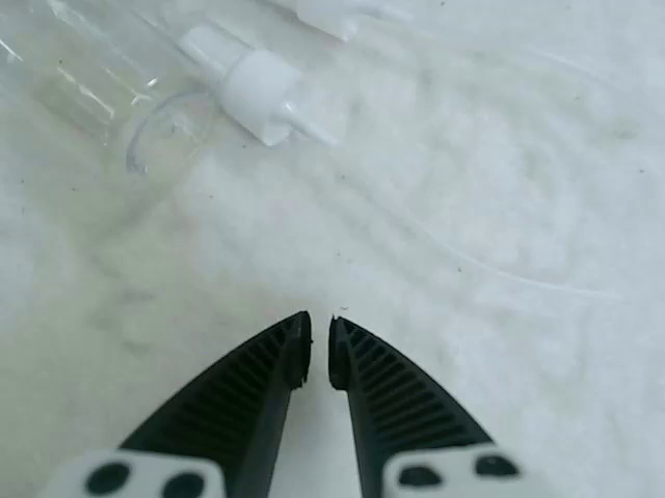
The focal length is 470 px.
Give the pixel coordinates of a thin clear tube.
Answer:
[499, 272]

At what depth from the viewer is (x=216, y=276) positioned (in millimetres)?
145

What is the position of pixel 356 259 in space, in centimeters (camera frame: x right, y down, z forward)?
(0.4, 0.3, 14.5)

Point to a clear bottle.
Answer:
(72, 72)

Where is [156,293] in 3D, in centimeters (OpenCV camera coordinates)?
(-5.8, 1.3, 14.5)

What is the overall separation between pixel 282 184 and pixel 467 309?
2.73 inches

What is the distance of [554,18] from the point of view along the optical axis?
0.155 metres

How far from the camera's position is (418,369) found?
106 millimetres

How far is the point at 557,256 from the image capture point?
14.3cm

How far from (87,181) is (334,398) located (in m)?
0.104

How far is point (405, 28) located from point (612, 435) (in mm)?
140

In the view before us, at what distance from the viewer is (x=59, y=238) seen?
148 mm

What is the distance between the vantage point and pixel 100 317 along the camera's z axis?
144 millimetres

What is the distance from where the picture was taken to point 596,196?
145 mm

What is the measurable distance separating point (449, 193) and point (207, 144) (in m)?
0.079

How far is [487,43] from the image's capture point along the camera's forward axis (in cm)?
15.4
